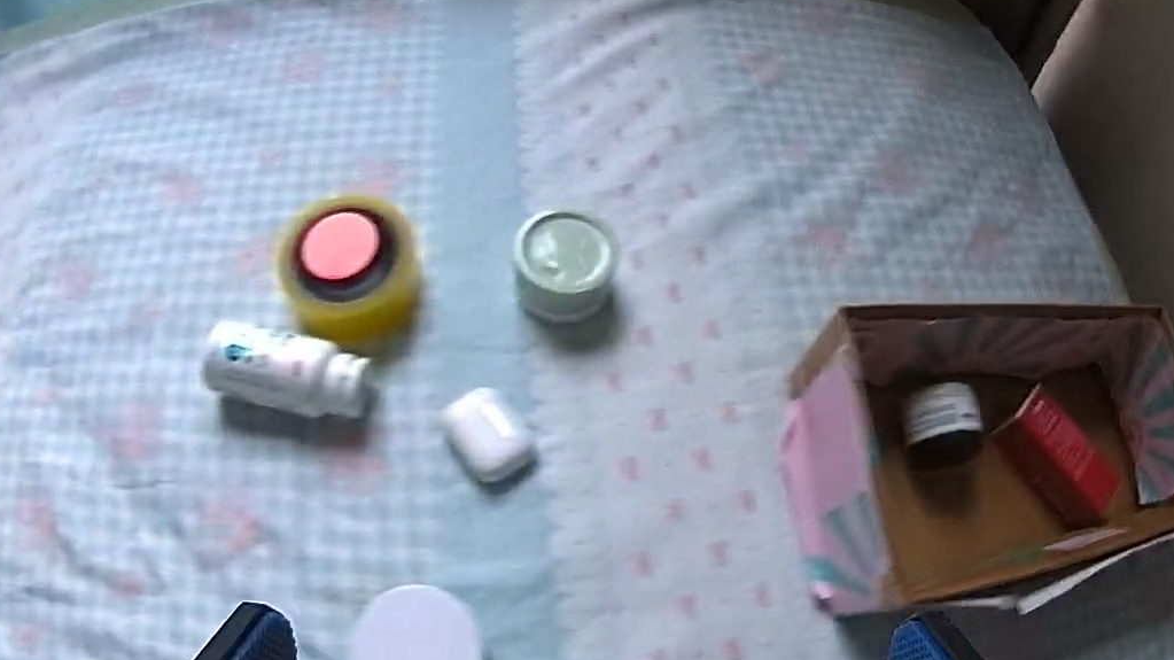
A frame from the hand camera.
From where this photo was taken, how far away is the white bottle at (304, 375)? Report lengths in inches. 16.1 inches
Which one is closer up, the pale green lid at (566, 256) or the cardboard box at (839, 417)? The cardboard box
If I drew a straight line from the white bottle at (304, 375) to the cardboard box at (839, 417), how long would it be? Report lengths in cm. 31.8 centimeters
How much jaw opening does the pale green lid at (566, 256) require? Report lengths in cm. 6.5 centimeters
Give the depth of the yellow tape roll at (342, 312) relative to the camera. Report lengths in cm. 42.6 centimeters
